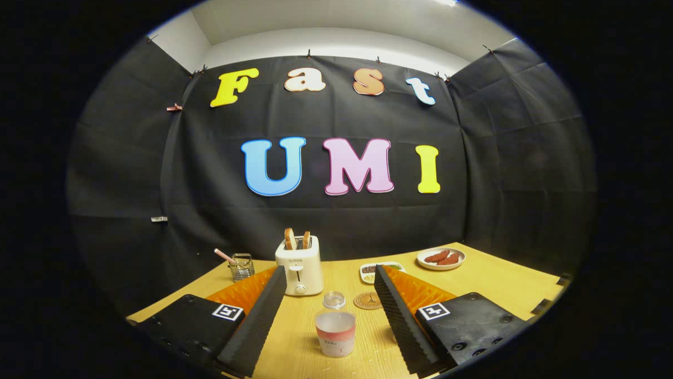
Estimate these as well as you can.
Is point [209, 124] farther from the camera than point [299, 59], or is it the other way around?
Point [299, 59], by depth.
What is the distance between point [209, 124] and point [202, 164], measured point to point? No need to be exact.
About 25 cm apart.
Report the point-to-point distance between point [397, 164] and point [450, 91]. No need to be exact.
roughly 98 cm
Is distance camera to point [224, 115] smaller than 37 cm?
Nope
Checking: how far is point [439, 211] from my camera right now? No need to be exact.
About 92 cm from the camera.
Of point [397, 164] and point [450, 91], which is a longer way from the camera?
That would be point [450, 91].
Work out how far point [224, 115] is from point [299, 59]. No need to be exact.
Best guess: 60 cm.
